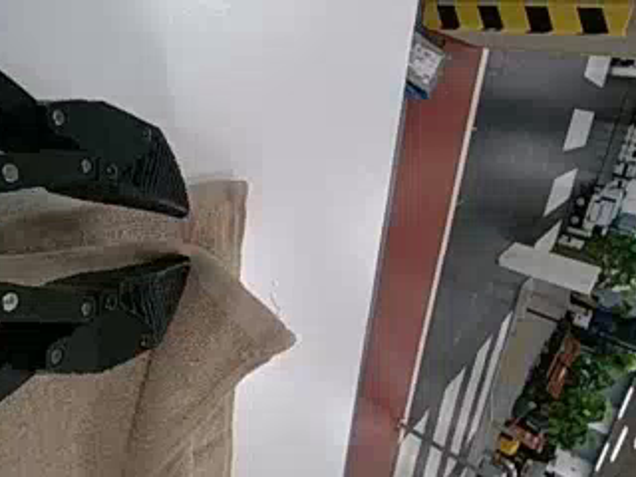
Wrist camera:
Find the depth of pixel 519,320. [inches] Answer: 251.5 inches
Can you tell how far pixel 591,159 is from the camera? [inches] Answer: 310.5 inches
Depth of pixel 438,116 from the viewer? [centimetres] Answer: 234.6 centimetres
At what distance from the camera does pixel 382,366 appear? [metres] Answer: 2.836 metres
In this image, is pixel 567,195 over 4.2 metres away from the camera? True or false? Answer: true
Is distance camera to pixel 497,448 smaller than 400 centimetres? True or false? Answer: false
